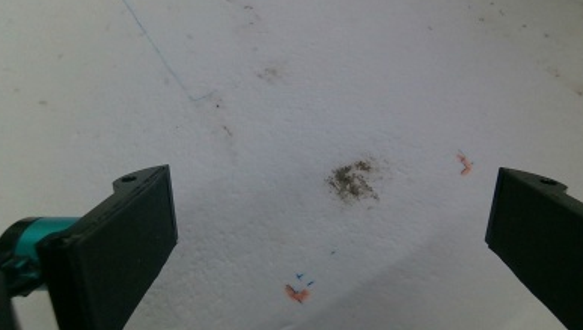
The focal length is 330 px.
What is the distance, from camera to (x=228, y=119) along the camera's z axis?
0.530 feet

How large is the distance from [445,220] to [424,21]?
0.13 meters

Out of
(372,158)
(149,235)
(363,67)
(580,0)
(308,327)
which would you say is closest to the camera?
(149,235)

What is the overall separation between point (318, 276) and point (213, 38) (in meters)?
0.14

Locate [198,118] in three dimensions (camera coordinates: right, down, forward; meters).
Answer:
(-0.046, -0.023, 0.161)

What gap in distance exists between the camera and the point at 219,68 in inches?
6.94

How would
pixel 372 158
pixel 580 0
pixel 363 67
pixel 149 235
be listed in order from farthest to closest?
pixel 580 0, pixel 363 67, pixel 372 158, pixel 149 235

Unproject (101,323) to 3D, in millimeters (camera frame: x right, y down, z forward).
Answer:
(-35, 29, 61)

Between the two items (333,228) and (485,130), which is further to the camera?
(485,130)

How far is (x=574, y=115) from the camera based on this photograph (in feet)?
0.56

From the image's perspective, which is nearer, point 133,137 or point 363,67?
point 133,137

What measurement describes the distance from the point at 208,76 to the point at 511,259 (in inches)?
6.03

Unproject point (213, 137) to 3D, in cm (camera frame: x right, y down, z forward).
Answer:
(-3.7, -1.3, 15.6)

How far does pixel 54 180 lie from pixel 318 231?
0.383 feet

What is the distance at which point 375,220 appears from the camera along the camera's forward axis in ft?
0.46

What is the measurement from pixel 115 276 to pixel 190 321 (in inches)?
2.58

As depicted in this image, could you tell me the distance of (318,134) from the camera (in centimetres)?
15.9

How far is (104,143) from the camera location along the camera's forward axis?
0.502 ft

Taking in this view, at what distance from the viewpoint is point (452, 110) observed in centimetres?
16.9

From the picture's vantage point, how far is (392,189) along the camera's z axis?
0.15 metres

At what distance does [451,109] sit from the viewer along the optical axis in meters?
0.17

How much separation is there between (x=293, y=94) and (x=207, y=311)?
108 mm

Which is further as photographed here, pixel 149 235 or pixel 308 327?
pixel 308 327
